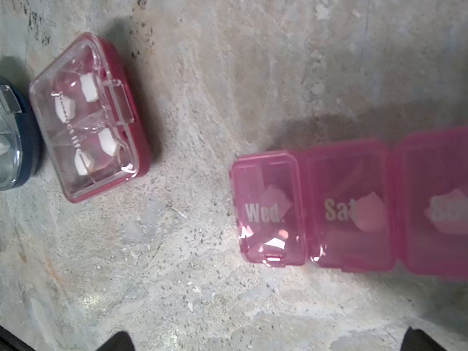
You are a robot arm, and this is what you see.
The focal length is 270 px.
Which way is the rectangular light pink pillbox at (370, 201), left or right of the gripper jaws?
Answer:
right
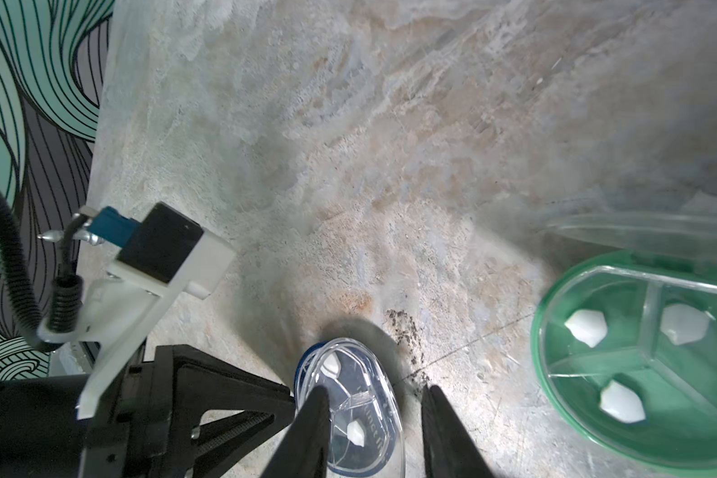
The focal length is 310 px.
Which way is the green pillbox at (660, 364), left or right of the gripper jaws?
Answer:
right
